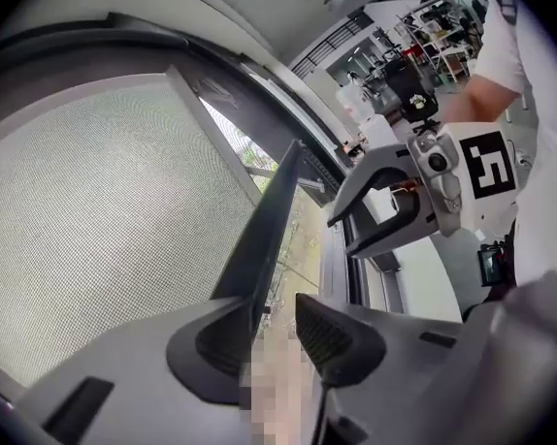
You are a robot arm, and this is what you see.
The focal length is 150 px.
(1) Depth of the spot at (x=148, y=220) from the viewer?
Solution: about 246mm
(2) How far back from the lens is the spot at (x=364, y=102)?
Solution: about 1202mm
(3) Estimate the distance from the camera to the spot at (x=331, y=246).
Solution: about 405mm
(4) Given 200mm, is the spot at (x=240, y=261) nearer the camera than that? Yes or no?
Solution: yes
